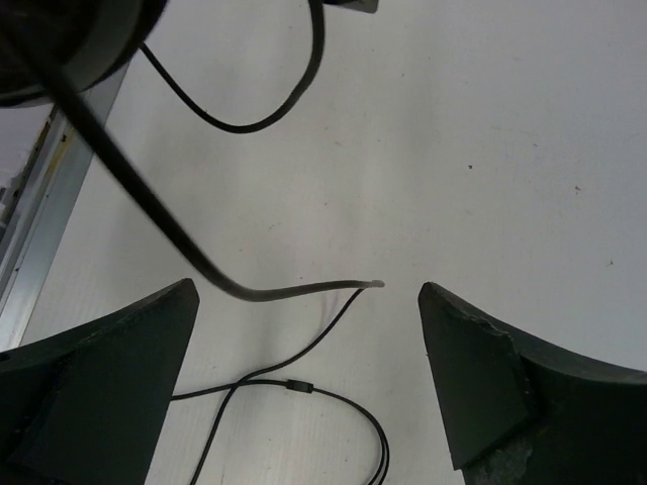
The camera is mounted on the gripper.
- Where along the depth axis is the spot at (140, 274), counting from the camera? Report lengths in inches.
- About 12.1 in
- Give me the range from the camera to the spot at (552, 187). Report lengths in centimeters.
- About 44.5 cm
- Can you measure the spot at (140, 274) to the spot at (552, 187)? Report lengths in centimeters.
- About 43.4 cm
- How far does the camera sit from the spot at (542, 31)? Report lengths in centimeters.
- About 52.5 cm
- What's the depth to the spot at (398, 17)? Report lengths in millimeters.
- About 464 mm
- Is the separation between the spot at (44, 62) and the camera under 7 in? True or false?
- True
